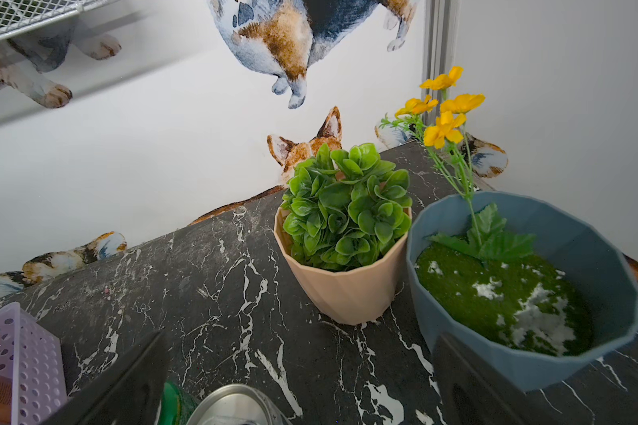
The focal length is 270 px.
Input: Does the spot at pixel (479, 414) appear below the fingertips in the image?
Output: yes
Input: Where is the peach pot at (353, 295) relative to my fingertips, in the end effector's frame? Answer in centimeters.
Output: 4.6 centimeters to the right, 10.0 centimeters down, 11.7 centimeters forward
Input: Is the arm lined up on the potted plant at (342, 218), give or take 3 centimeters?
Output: no
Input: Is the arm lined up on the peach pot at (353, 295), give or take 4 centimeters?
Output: no
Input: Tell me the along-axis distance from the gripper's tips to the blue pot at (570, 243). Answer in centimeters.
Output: approx. 11.5 centimeters
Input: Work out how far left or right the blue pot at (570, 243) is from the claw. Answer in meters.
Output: 0.215 meters to the right
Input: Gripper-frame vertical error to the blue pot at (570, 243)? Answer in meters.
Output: 0.044 meters down
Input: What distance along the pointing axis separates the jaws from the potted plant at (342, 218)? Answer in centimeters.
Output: approx. 14.6 centimeters
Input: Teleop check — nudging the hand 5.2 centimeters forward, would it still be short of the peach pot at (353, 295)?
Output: yes
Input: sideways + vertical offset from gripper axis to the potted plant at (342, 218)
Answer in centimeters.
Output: 3.6 centimeters to the right, 4.3 centimeters down
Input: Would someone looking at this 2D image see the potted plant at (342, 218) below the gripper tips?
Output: no
